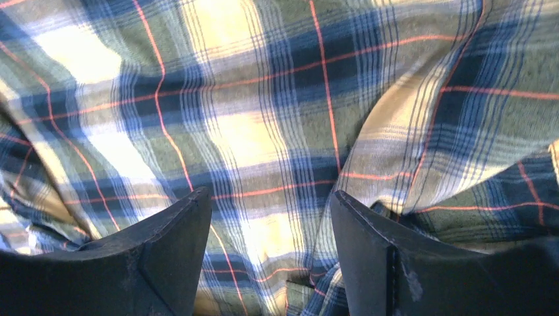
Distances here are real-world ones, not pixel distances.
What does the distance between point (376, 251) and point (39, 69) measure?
0.342m

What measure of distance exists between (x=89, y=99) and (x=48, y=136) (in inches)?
3.30

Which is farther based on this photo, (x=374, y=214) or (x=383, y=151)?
(x=383, y=151)

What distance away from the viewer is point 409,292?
0.064 m

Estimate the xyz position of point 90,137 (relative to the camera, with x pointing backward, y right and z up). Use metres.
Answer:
(-0.292, -0.191, 0.025)

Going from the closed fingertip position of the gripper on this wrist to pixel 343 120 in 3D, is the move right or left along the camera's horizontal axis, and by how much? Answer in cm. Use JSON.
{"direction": "right", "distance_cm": 5.4}

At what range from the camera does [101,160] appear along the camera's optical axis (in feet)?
0.987

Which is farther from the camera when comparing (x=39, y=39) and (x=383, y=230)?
(x=39, y=39)

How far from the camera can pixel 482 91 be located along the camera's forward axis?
0.168 meters

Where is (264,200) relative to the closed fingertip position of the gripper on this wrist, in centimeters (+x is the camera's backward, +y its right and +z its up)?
(-11.6, -0.8, -1.8)

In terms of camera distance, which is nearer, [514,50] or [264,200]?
[514,50]

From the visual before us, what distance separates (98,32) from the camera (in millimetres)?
242

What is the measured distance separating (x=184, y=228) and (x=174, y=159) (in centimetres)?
18.2

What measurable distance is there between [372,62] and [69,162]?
32.8 cm

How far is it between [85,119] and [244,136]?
171 mm

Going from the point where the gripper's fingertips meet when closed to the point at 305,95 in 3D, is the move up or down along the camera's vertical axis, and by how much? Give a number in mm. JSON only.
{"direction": "up", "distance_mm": 68}

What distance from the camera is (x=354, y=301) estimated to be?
10.7 cm

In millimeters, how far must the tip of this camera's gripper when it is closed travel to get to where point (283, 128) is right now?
95

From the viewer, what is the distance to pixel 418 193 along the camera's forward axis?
222mm

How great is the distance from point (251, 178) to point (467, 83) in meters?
0.176

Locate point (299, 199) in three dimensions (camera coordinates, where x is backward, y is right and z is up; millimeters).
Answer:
(-255, 21, -34)

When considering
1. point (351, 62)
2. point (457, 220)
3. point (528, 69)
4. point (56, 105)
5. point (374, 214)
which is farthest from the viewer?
point (56, 105)

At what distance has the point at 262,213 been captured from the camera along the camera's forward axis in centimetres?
27.2

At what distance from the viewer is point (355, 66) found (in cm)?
19.9

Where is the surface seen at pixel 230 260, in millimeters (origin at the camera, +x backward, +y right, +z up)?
(-309, -50, -107)

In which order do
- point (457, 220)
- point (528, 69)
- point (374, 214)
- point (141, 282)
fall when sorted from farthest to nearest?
point (457, 220) → point (528, 69) → point (374, 214) → point (141, 282)

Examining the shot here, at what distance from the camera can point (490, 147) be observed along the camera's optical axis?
0.169 metres
